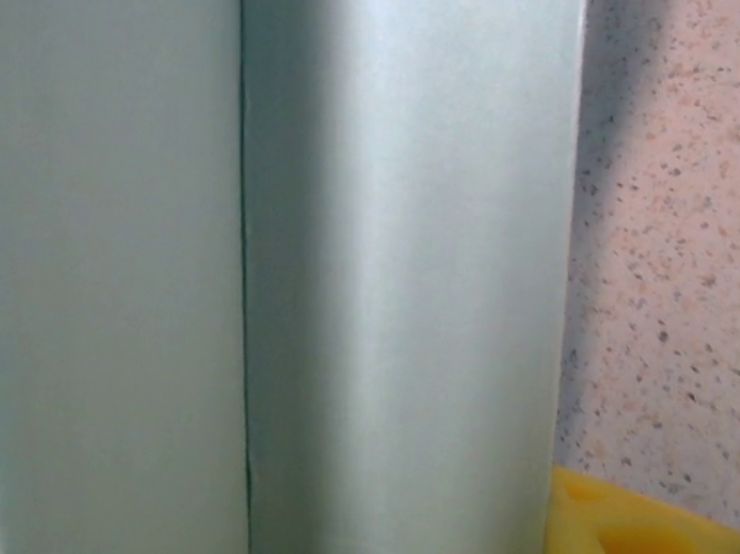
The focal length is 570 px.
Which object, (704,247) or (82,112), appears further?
(704,247)

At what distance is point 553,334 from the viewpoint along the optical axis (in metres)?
0.06

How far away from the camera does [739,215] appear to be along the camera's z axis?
186mm

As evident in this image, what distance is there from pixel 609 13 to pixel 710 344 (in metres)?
0.16

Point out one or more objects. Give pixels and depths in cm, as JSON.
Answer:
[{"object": "box", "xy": [362, 286], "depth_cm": 5.8}]

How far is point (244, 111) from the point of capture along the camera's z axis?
0.06 meters

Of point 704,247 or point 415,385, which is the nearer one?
point 415,385

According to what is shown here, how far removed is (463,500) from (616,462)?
0.16 metres

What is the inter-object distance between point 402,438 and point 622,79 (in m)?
0.23

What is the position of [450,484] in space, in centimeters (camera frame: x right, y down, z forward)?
(0.9, 2.3, 6.2)

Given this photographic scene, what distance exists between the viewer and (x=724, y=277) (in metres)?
0.18

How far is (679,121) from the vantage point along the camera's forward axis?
0.21 metres

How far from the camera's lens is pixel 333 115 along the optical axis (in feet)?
0.18

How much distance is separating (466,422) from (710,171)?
0.18 metres

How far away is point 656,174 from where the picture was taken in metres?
0.21

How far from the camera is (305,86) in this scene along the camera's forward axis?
0.06m

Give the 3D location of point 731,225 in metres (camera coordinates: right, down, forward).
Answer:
(0.123, -0.018, 0.187)
